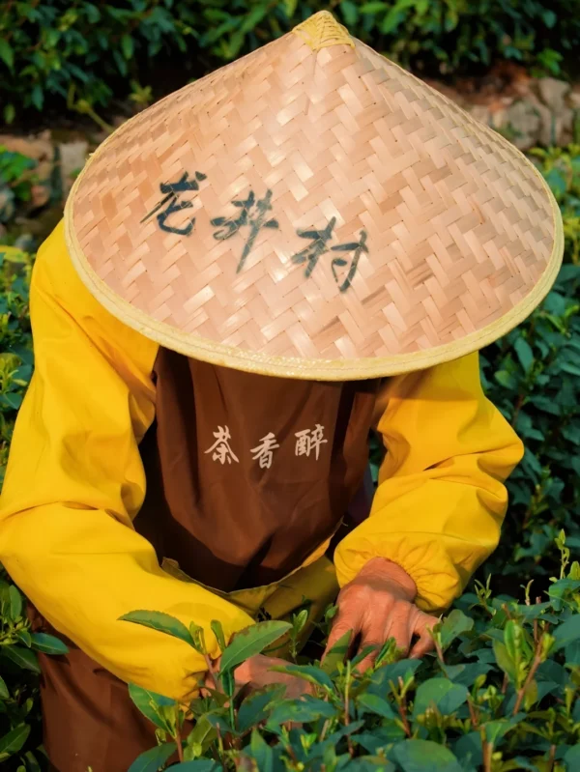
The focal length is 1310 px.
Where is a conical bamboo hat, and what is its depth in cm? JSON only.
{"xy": [312, 216], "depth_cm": 119.5}
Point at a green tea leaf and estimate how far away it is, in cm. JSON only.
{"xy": [159, 623], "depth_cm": 113.9}
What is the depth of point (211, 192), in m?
1.22
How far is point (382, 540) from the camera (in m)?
1.47
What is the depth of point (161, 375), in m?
1.41
